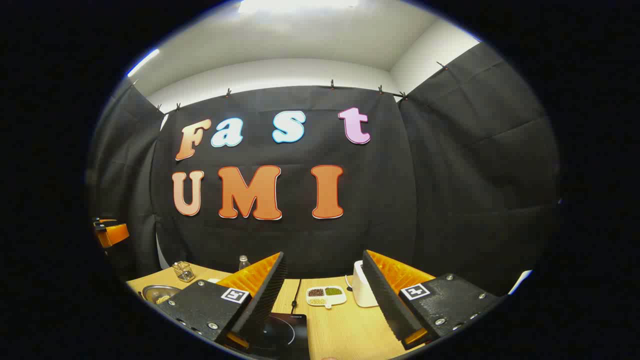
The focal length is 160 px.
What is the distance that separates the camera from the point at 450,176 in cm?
60.4

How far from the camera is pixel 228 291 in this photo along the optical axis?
0.198ft

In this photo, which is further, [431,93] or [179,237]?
[179,237]

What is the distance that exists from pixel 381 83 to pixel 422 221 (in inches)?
46.99

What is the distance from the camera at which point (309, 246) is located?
0.772 meters

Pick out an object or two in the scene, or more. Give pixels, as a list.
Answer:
- wooden table (340, 330)

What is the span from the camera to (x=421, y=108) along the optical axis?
695 mm

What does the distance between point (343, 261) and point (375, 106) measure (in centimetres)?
104.4

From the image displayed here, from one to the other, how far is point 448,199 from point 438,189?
85mm

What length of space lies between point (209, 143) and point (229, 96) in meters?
0.418

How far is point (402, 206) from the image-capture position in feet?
2.632

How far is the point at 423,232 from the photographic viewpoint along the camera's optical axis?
751 millimetres

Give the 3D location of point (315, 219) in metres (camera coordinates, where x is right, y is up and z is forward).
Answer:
(-0.002, -0.127, 0.779)

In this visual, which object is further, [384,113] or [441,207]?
[384,113]

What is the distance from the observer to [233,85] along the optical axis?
0.849 meters

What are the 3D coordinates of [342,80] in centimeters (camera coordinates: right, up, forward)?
(18.9, 94.9, 91.4)

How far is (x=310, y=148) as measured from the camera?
31.23 inches
